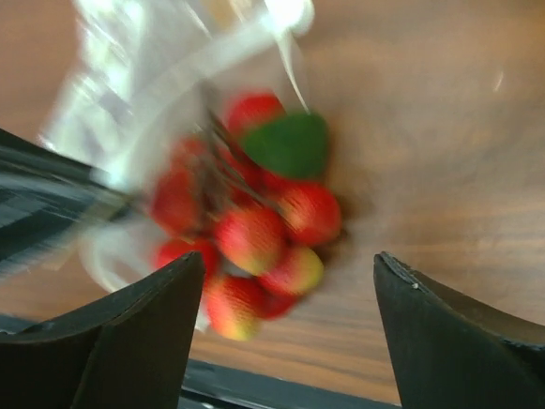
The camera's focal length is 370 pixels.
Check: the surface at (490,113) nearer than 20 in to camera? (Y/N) Y
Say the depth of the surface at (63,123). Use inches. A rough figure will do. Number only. 14
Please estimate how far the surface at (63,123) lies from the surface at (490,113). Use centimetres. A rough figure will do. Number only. 36
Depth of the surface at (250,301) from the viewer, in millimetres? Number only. 211
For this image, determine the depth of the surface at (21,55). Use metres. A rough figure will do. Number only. 0.39
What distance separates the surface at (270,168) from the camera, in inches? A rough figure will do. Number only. 8
